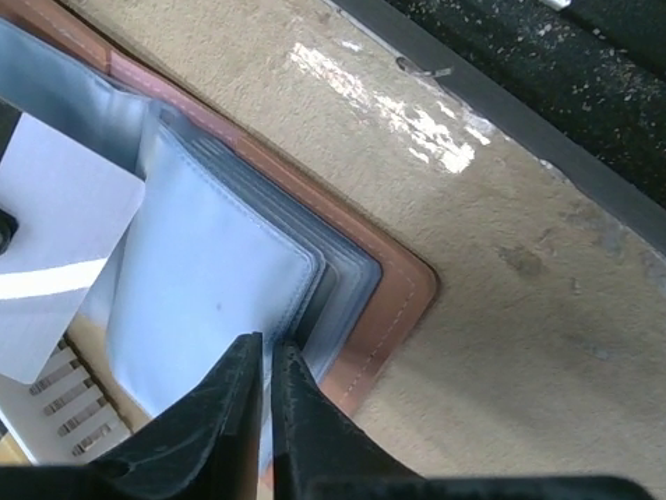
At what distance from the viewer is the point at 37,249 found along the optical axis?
0.162m

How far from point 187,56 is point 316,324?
7.2 cm

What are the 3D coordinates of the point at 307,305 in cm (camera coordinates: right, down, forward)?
(-0.6, 1.3, 14.0)

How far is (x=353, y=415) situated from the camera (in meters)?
0.162

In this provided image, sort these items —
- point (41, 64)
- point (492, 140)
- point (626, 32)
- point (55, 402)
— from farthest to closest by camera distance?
point (55, 402) > point (41, 64) > point (492, 140) > point (626, 32)

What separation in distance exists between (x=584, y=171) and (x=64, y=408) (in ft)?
0.678

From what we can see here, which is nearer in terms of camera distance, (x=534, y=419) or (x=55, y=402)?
(x=534, y=419)

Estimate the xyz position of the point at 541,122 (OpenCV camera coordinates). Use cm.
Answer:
(4.1, -2.5, 12.1)

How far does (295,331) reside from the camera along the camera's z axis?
14.5 cm

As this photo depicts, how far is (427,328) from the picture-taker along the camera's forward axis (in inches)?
5.49

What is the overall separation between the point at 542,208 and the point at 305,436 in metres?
0.061

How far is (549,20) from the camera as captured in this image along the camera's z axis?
115 millimetres

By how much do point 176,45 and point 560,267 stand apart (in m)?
0.102

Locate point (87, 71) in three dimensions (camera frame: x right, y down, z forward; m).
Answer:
(-0.065, -0.047, 0.155)

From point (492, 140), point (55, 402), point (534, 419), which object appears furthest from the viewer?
point (55, 402)

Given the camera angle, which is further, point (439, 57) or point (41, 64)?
point (41, 64)

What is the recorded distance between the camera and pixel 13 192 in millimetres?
154

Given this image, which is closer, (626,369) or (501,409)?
(626,369)

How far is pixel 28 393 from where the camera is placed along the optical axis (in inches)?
8.73

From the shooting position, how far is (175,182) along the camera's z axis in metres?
0.148

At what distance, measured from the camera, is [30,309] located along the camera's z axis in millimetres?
171

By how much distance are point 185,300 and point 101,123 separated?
0.172 ft

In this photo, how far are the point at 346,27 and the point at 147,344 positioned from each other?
4.25 inches
